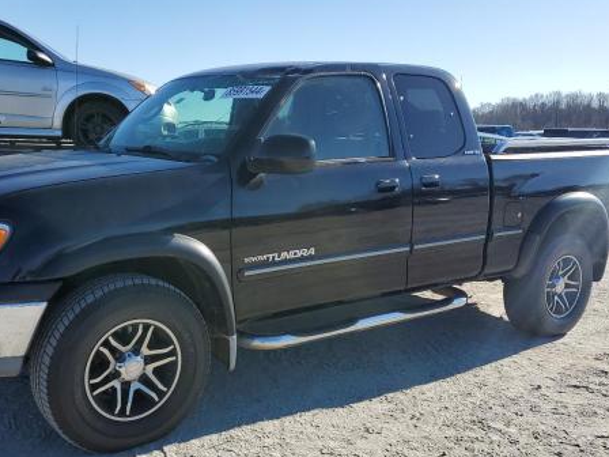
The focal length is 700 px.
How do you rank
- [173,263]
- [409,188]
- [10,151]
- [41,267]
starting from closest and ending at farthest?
[41,267] → [173,263] → [409,188] → [10,151]

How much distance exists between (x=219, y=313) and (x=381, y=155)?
144cm

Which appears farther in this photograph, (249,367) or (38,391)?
(249,367)

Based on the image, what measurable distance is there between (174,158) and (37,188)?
87 centimetres

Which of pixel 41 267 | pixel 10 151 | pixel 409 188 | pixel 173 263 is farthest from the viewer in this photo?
pixel 10 151

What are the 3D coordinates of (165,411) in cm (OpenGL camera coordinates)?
(-69, -91, -338)

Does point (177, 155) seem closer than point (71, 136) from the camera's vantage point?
Yes

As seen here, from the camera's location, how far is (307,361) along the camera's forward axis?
4.60 metres

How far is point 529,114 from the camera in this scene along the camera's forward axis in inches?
2191

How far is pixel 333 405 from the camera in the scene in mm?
3902

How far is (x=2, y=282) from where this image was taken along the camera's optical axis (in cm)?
290

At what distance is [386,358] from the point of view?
473 cm

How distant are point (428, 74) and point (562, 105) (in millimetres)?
56937

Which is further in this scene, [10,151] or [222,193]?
[10,151]

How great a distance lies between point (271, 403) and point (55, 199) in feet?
5.56

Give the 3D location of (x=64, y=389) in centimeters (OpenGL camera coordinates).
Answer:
(-108, -72, -303)

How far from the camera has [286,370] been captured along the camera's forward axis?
14.5 ft

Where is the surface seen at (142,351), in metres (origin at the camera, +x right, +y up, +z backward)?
(-0.78, -0.59, -3.30)

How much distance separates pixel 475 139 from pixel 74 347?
120 inches

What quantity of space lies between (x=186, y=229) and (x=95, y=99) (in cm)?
541

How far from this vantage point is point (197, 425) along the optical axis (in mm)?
3622

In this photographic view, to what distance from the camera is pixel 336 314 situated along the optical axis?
17.7 feet

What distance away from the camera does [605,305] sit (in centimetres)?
631
